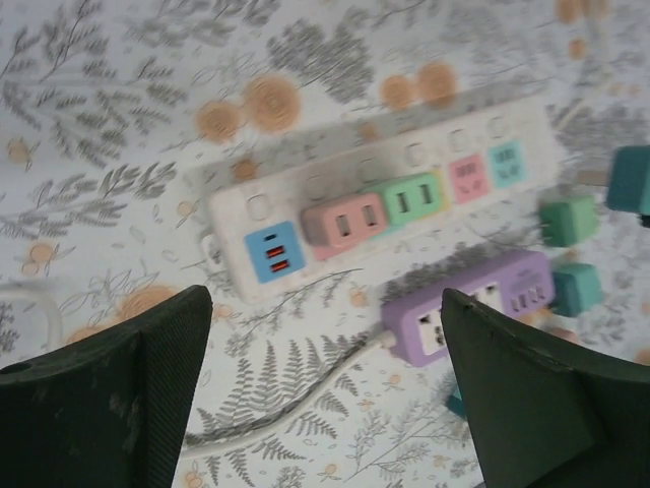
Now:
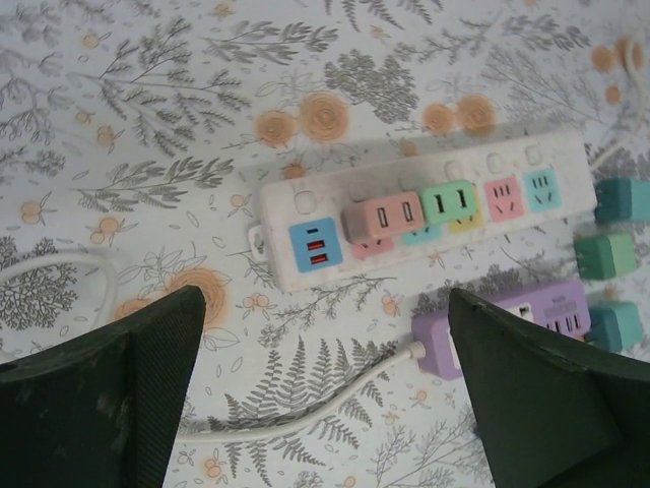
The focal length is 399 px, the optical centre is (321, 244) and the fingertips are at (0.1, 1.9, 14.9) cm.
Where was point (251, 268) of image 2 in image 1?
[209, 278]
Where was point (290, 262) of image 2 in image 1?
[250, 274]
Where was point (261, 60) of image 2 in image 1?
[193, 42]
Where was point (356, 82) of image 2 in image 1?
[305, 59]
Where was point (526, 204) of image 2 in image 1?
[491, 181]
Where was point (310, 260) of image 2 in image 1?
[270, 269]
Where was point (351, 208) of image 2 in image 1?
[310, 212]
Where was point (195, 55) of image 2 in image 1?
[113, 42]
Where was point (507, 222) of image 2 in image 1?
[472, 202]
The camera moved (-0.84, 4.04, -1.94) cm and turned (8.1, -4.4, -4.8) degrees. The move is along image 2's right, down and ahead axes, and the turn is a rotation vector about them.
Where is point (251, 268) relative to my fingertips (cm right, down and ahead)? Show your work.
Match in image 1: (209, 278)
Lens distortion: small
Without the rotation = (209, 278) rotated by (-8.1, 4.4, 4.8) degrees = (235, 326)
Disparity in y = 326 − 268 = 58 px
Pixels from centre = 326 − 244 = 82 px
Depth = (focal length × move down − pixels from centre × move ahead) ÷ disparity = (399 × 4.04 − 82 × (-1.94)) ÷ 58 = (1611.96 − (-159.08)) ÷ 58 = 1771.04 ÷ 58 = 30.5 cm
Right of the camera = (x − centre x) × depth ÷ focal length = (251 − 321) × 30.5 ÷ 399 = -5.4 cm
Down from the camera = (y − centre y) × depth ÷ focal length = (268 − 244) × 30.5 ÷ 399 = 1.8 cm
From the fingertips = (right, down, depth) − fingertips = (-5.4, 1.8, 30.5) − (0.1, 1.9, 14.9) = (-5.5, -0.1, 15.6) cm
Between the fingers? no
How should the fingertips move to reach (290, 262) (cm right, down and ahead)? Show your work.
Match in image 1: (250, 274)
Lens distortion: small
Without the rotation = (250, 274) rotated by (-8.1, 4.4, 4.8) degrees = (276, 326)
Disparity in y = 326 − 262 = 64 px
Pixels from centre = 326 − 244 = 82 px
Depth = (focal length × move down − pixels from centre × move ahead) ÷ disparity = (399 × 4.04 − 82 × (-1.94)) ÷ 64 = (1611.96 − (-159.08)) ÷ 64 = 1771.04 ÷ 64 = 27.7 cm
Right of the camera = (x − centre x) × depth ÷ focal length = (290 − 321) × 27.7 ÷ 399 = -2.2 cm
Down from the camera = (y − centre y) × depth ÷ focal length = (262 − 244) × 27.7 ÷ 399 = 1.2 cm
From the fingertips = (right, down, depth) − fingertips = (-2.2, 1.2, 27.7) − (0.1, 1.9, 14.9) = (-2.3, -0.7, 12.8) cm
Between the fingers? no
